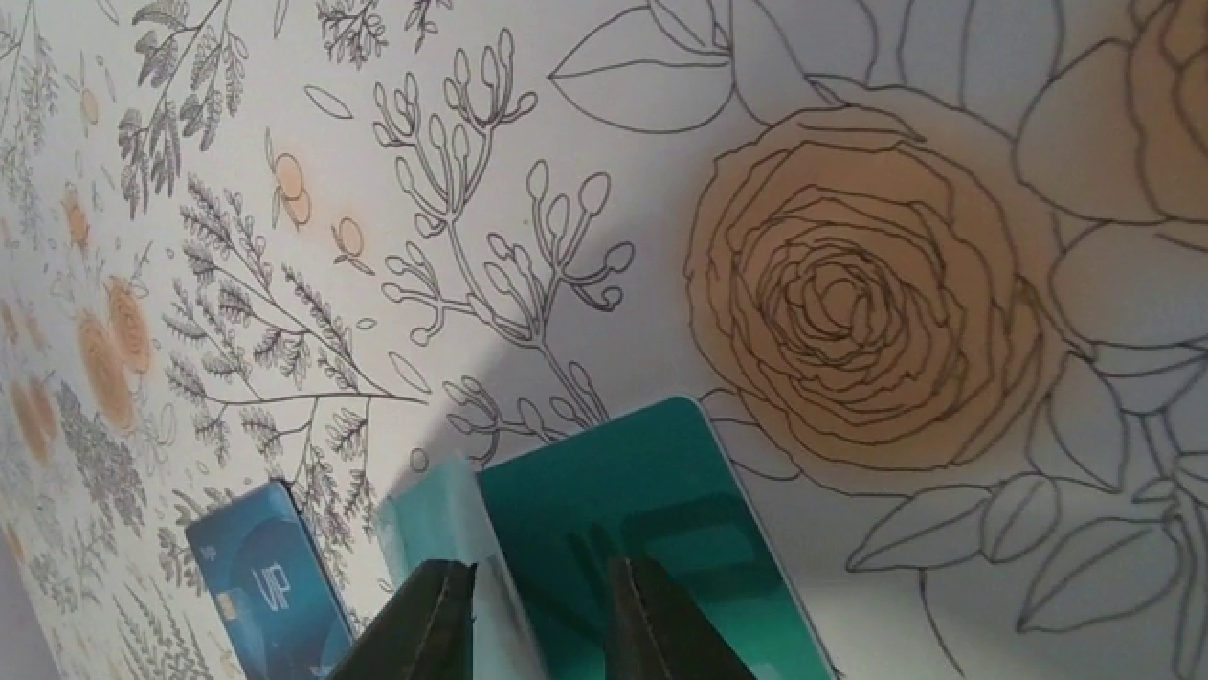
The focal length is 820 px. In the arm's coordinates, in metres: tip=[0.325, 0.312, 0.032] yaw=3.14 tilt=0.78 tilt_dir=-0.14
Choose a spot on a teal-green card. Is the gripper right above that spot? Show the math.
Teal-green card: at (623, 489)
Going straight down, the gripper lands at: (666, 526)
Gap right in the image ≈ -0.007 m
Gap up in the image ≈ 0.003 m
Image right, in the arm's axes = (cos(yaw), sin(yaw)) = (cos(3.14), sin(3.14)) = (-1.000, 0.002)
Image up, in the arm's axes = (-sin(yaw), cos(yaw)) = (-0.002, -1.000)
Move = gap right × image right + gap up × image up = -0.007 × (-1.000, 0.002) + 0.003 × (-0.002, -1.000) = (0.007, -0.003) m
New position = tip + move = (0.325, 0.312) + (0.007, -0.003) = (0.332, 0.309) m
Length of the move = √(0.007² + (-0.003)²) = 0.008 m
Lined up (within 0.02 m)? 0.008 < 0.02, so yes
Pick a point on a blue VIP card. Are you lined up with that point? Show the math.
Blue VIP card: at (251, 544)
Going straight down, the gripper lands at: (666, 526)
Gap right in the image ≈ -0.129 m
Gap up in the image ≈ -0.064 m
Image right, in the arm's axes = (cos(yaw), sin(yaw)) = (cos(3.14), sin(3.14)) = (-1.000, 0.002)
Image up, in the arm's axes = (-sin(yaw), cos(yaw)) = (-0.002, -1.000)
Move = gap right × image right + gap up × image up = -0.129 × (-1.000, 0.002) + (-0.064) × (-0.002, -1.000) = (0.129, 0.064) m
New position = tip + move = (0.325, 0.312) + (0.129, 0.064) = (0.454, 0.376) m
Length of the move = √(0.129² + 0.064²) = 0.144 m
Lined up (within 0.02 m)? 0.144 ≥ 0.02, so no
